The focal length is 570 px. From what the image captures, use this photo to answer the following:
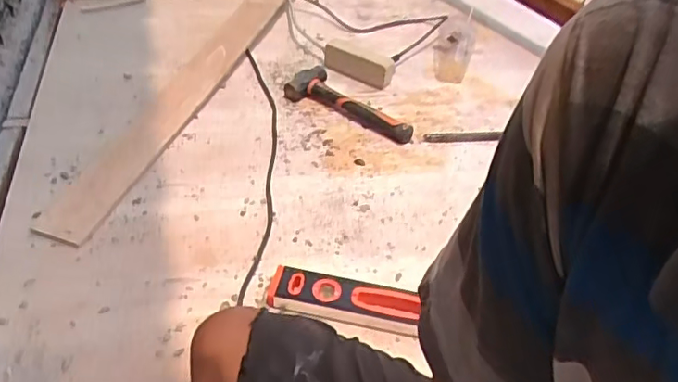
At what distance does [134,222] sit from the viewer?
86.8cm

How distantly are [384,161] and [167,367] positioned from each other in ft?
1.726

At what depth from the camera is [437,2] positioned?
5.230ft

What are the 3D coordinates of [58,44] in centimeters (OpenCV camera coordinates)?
(-53.4, -28.0, 109.3)

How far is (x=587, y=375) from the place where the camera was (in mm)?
264

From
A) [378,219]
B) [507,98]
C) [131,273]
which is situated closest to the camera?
[131,273]

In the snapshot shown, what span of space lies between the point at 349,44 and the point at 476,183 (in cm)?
44.4

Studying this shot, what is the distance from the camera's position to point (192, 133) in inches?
40.30

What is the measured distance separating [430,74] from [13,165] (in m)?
0.843

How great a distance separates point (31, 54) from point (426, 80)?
796mm

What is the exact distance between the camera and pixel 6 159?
0.911m

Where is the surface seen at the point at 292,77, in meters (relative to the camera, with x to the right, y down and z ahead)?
(-0.098, -0.237, 1.200)

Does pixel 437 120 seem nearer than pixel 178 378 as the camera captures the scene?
No

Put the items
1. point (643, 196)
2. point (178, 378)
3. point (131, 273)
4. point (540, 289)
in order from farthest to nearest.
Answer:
point (131, 273) > point (178, 378) > point (540, 289) > point (643, 196)

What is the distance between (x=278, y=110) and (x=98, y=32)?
1.251ft

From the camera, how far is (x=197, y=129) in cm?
103.0

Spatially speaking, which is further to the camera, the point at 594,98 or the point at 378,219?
the point at 378,219

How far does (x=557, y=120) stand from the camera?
0.790 feet

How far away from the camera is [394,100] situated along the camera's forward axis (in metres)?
1.199

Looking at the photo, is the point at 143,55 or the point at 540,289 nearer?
the point at 540,289

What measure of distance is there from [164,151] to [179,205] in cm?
11.2

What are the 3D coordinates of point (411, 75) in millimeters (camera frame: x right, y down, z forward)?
(161, -255, 1267)

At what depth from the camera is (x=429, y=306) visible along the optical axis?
371mm
